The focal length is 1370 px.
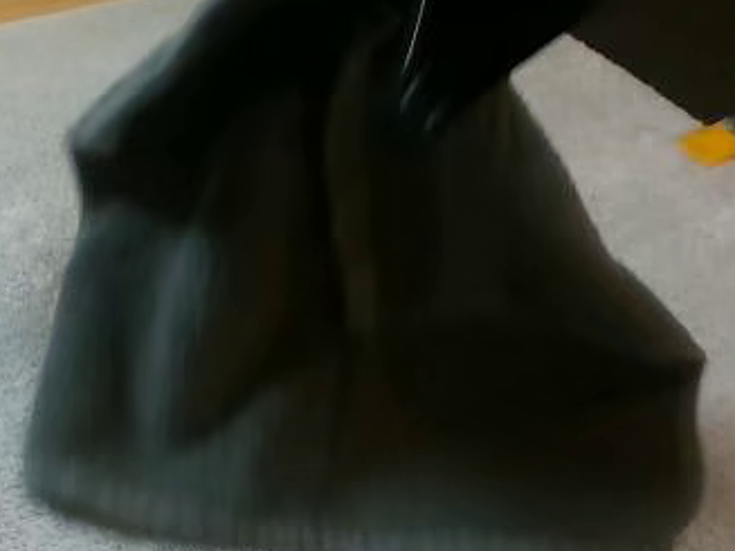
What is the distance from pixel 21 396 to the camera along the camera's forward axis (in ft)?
1.84

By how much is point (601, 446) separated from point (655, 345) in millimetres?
56

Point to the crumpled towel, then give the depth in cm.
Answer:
[293,369], 53.5 cm

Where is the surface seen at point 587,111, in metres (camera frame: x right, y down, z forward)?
(0.123, -0.091, 0.780)

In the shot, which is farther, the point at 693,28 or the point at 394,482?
the point at 693,28

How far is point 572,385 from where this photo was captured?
1.887 ft

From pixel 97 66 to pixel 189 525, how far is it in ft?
1.07

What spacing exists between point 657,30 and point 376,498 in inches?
31.63

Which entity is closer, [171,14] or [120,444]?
[120,444]

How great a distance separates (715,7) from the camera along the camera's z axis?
1.28 metres

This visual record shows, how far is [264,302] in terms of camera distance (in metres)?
0.52

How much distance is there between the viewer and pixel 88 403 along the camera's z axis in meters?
0.53

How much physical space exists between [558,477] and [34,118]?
33.7 cm

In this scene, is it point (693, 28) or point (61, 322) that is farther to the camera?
point (693, 28)

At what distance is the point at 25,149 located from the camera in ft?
2.26

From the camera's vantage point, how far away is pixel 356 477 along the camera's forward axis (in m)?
0.54

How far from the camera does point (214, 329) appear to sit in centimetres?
51.8

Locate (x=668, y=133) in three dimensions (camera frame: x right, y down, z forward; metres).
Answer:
(0.166, -0.078, 0.773)
